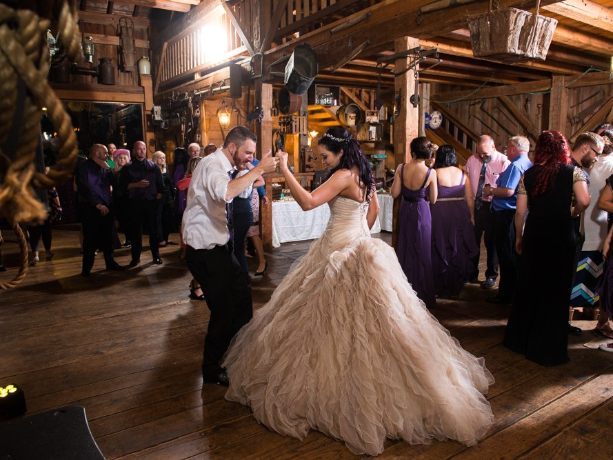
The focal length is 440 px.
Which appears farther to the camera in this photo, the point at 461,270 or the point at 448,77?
the point at 448,77

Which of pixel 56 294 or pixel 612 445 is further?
pixel 56 294

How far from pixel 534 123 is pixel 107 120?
32.5 ft

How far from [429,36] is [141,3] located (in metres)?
5.92

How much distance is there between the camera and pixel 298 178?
945 centimetres

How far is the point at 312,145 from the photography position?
12649 millimetres

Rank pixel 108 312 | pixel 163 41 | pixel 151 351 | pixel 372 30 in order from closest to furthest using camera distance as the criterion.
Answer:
pixel 151 351, pixel 108 312, pixel 372 30, pixel 163 41

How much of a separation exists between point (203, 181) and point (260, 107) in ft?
14.4

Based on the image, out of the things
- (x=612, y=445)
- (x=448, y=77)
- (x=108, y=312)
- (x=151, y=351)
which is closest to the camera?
(x=612, y=445)

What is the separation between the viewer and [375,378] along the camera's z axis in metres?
2.18

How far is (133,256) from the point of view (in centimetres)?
595

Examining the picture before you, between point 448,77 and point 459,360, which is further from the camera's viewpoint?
point 448,77

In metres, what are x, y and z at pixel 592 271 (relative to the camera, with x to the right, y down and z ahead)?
(2.56, 0.37, 3.90)

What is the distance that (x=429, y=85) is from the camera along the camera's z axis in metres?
10.4

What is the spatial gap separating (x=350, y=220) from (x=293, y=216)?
4682mm

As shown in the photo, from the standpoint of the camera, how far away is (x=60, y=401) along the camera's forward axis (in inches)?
103

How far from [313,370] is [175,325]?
6.53ft

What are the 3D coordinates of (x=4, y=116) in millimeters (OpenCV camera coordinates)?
(-490, -185, 705)

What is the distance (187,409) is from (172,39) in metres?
9.95

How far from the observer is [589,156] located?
12.1 ft

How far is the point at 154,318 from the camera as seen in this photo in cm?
402

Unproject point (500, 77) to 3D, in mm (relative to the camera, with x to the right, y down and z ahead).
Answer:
(4029, -3168, 9056)

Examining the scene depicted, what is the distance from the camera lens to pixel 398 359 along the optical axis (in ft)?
7.37
